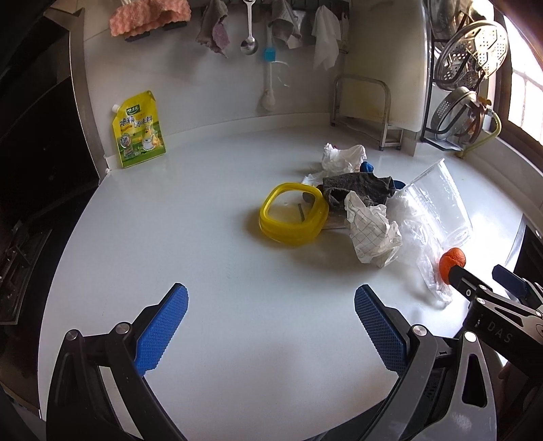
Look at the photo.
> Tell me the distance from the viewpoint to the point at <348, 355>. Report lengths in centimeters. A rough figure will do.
About 13 cm
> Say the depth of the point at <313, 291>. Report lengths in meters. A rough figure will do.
About 0.17 m
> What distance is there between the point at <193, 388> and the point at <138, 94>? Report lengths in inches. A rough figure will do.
About 22 in
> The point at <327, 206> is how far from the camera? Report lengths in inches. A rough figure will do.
About 8 in
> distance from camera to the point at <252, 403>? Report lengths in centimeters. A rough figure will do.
About 10 cm
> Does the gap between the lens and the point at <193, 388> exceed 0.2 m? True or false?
False
